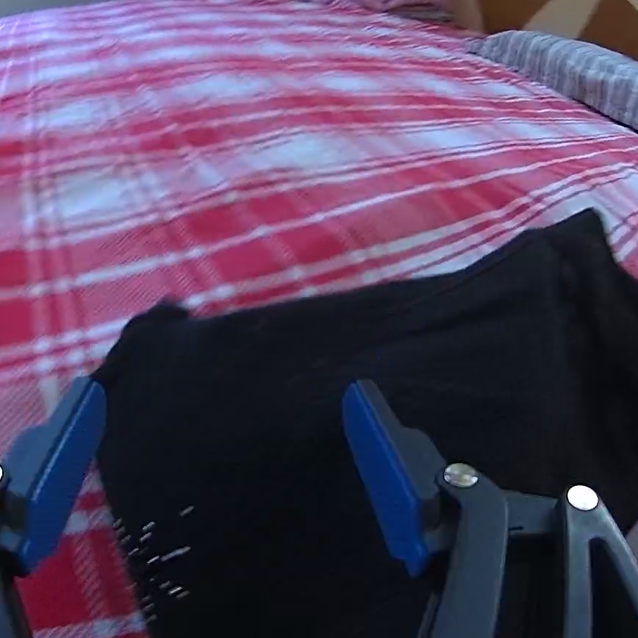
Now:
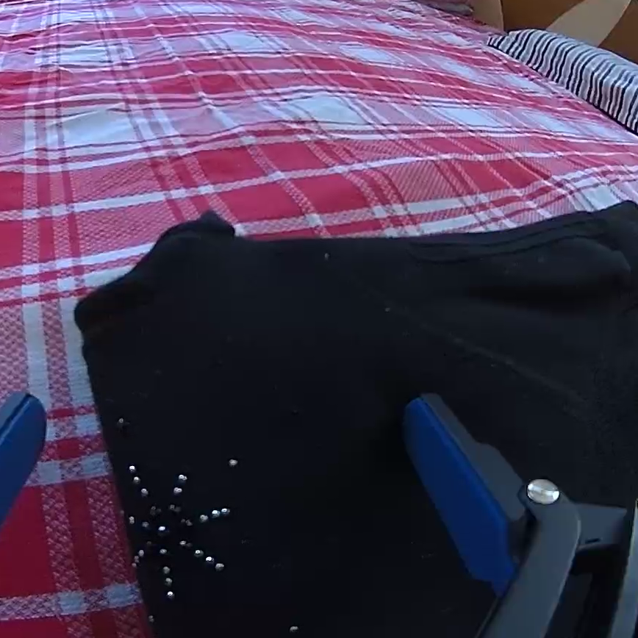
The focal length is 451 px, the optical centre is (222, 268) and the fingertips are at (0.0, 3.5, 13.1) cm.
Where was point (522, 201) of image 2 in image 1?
[500, 222]
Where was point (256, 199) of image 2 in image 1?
[242, 257]
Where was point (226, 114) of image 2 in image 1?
[211, 169]
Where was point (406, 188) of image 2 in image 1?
[383, 228]
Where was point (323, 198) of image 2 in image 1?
[303, 249]
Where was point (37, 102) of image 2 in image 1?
[32, 171]
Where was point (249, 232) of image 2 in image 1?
[236, 292]
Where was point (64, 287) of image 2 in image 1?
[74, 360]
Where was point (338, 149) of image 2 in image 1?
[317, 196]
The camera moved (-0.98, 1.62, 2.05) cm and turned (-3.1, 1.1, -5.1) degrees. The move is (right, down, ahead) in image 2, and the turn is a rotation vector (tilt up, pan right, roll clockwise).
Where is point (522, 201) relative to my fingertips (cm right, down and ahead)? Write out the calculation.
Same point in image 1: (500, 222)
Lens distortion: too large to triangulate
Estimated depth ~ 24.7 cm
Right of the camera ~ 19.9 cm
Down from the camera ~ -4.5 cm
Offset = (right, down, depth) - fingertips = (19.9, -4.5, 24.7) - (0.0, 3.5, 13.1) = (19.9, -8.0, 11.6) cm
Between the fingers? no
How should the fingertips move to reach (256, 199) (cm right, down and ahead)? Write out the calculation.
Same point in image 1: (242, 257)
Lens distortion: small
Without the rotation = (242, 257) rotated by (3.1, -1.1, 5.1) degrees = (235, 234)
Disparity in y = 234 - 199 = 35 px
Pixels from centre = 234 - 268 = -34 px
Depth = (focal length * move down - pixels from centre * move ahead) / disparity = (451 * 1.62 - (-34) * 2.05) / 35 = (730.62 - (-69.7)) / 35 = 800.32 / 35 = 22.9 cm
Right of the camera = (x - centre x) * depth / focal length = (256 - 222) * 22.9 / 451 = 1.7 cm
Down from the camera = (y - centre y) * depth / focal length = (199 - 268) * 22.9 / 451 = -3.5 cm
Offset = (right, down, depth) - fingertips = (1.7, -3.5, 22.9) - (0.0, 3.5, 13.1) = (1.7, -7.0, 9.8) cm
Between the fingers? no
